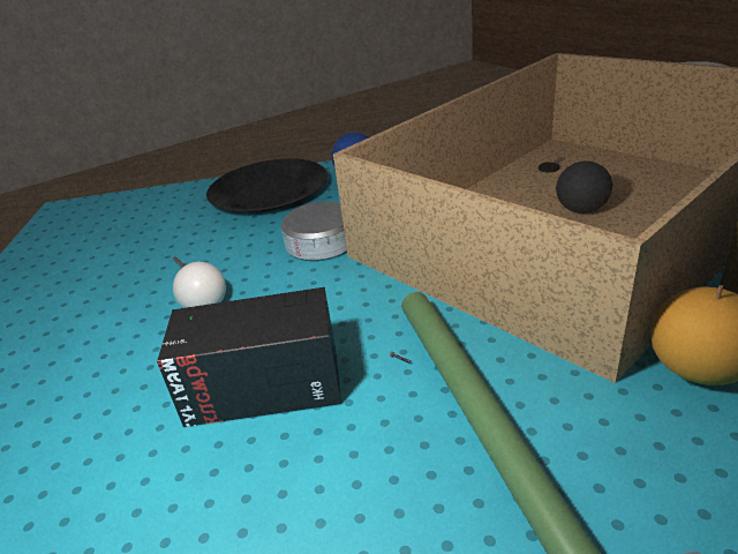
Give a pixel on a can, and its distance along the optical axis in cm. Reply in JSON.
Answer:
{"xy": [315, 231], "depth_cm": 61.2}

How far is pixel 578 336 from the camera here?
0.443 m

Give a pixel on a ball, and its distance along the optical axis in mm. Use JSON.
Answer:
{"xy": [584, 187], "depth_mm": 612}

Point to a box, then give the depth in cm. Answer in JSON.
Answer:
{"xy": [250, 358], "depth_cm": 40.9}

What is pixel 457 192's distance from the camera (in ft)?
1.525

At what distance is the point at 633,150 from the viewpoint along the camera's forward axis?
2.488ft

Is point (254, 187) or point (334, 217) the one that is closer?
point (334, 217)

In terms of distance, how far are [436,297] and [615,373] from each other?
172mm

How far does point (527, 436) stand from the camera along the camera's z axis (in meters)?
0.403

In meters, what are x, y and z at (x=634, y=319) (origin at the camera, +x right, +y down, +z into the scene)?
(0.188, 0.030, 0.416)

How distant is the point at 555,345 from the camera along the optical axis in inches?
18.28

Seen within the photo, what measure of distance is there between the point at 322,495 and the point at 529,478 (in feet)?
0.437

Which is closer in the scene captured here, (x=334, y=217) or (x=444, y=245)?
(x=444, y=245)

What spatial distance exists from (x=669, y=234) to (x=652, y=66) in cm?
38.8

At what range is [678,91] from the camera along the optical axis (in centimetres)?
68.8

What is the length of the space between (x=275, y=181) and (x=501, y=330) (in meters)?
0.442

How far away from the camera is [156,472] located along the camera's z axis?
40.5 cm

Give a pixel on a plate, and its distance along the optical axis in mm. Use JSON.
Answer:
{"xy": [266, 185], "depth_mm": 808}

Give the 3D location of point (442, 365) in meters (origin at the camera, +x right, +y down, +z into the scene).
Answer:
(0.056, 0.068, 0.443)

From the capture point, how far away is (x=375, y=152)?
0.595 m
